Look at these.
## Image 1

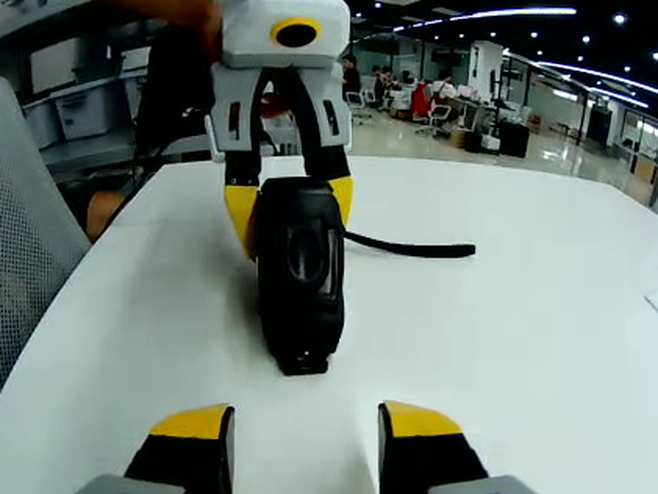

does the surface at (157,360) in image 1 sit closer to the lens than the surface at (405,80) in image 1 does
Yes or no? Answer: Yes.
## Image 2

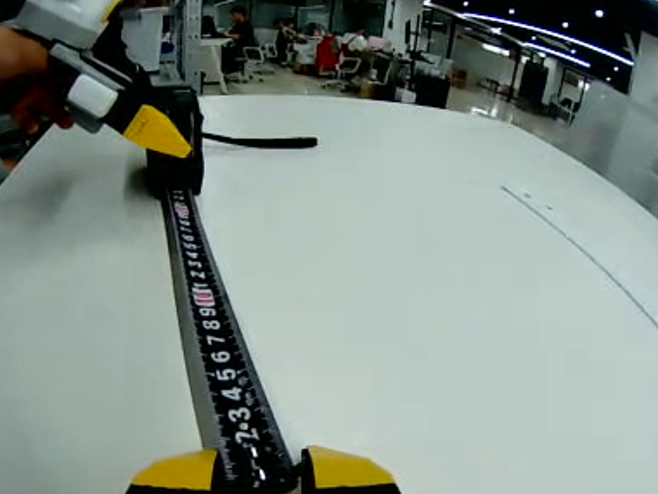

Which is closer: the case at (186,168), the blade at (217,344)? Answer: blade
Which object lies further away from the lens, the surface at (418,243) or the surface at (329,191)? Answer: surface at (329,191)
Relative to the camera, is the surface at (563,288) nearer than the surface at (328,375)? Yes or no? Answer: No.
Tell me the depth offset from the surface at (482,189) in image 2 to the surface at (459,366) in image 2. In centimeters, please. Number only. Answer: -23.1
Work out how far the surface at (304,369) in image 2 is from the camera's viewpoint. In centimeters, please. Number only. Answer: 16.3
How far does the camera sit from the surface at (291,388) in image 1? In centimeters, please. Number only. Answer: 16.2
